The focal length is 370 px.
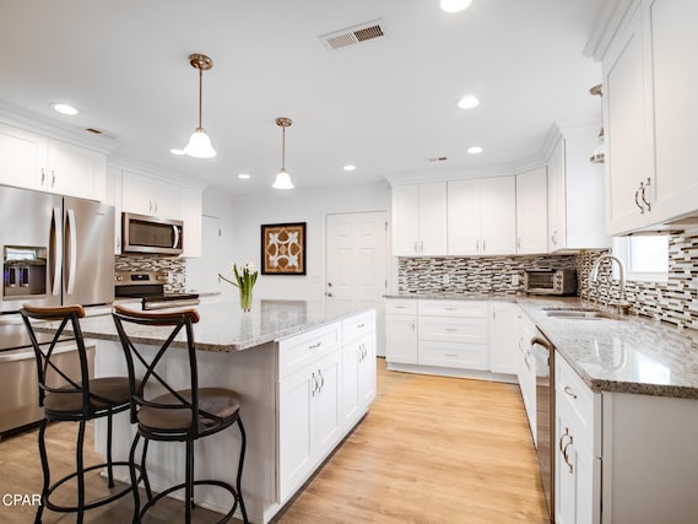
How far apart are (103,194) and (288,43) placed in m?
2.46

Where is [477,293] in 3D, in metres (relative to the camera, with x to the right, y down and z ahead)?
(1.57, 0.39, 4.54)

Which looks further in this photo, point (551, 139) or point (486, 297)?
point (486, 297)

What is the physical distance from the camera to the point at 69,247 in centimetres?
289

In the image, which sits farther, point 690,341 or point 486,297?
point 486,297

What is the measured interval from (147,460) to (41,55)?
2.26 m

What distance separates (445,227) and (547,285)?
1.24 m

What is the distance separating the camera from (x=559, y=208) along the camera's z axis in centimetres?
320

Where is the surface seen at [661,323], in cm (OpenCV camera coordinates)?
(164, 32, 197)

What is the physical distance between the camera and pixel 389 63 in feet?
6.89

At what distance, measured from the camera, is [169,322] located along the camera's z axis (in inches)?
52.4

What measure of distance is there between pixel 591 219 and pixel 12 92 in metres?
4.27

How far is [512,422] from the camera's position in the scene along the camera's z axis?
9.46 ft

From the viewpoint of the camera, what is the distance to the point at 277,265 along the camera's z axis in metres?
5.58

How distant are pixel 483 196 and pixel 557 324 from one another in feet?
8.45

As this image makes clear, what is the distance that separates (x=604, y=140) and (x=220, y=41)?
79.9 inches

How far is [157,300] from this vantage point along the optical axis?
376cm

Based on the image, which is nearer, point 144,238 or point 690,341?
point 690,341

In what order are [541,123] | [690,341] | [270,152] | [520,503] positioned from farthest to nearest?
1. [270,152]
2. [541,123]
3. [520,503]
4. [690,341]

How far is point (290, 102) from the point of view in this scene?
2590 mm

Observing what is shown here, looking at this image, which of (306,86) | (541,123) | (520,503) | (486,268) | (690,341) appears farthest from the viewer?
(486,268)

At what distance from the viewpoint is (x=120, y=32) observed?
5.97ft

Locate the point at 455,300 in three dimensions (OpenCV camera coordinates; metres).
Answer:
(1.17, 0.42, 4.10)
